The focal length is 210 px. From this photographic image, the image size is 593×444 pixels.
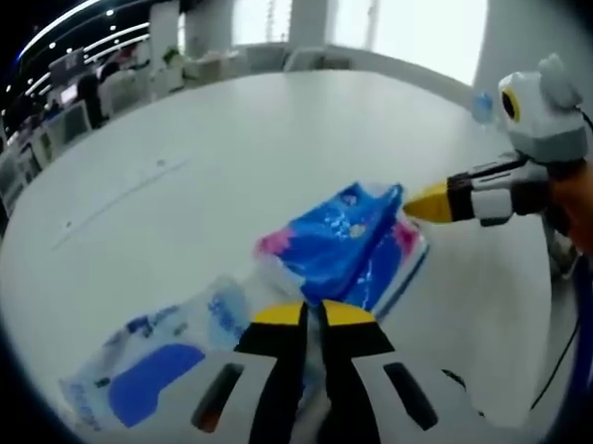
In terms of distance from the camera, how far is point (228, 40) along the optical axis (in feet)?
9.165

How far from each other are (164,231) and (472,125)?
107.9 cm

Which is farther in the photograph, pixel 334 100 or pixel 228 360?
pixel 334 100

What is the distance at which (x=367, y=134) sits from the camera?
35.8cm

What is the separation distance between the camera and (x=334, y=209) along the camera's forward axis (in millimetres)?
189

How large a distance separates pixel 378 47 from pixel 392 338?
2.409m

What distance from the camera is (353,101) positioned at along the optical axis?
0.530 m

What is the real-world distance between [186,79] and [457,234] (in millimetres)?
3574

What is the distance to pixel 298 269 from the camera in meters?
0.146

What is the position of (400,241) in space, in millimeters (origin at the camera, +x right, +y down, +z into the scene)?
(93, 18, 174)

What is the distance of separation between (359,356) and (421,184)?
270 mm

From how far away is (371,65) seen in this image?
1.657 m

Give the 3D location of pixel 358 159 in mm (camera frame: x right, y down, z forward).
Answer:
(90, -91, 293)

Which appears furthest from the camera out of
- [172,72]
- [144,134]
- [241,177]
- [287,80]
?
[172,72]

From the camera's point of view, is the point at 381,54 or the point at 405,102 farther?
the point at 381,54

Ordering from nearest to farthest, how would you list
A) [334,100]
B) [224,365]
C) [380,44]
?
[224,365]
[334,100]
[380,44]

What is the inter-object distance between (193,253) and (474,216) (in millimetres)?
236

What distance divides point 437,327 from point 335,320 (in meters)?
0.114

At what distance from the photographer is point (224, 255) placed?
7.00 inches

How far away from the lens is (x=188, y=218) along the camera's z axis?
0.204 metres

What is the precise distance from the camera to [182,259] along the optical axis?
17.1 centimetres

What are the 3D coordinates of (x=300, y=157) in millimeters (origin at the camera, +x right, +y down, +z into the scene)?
(5, -90, 287)
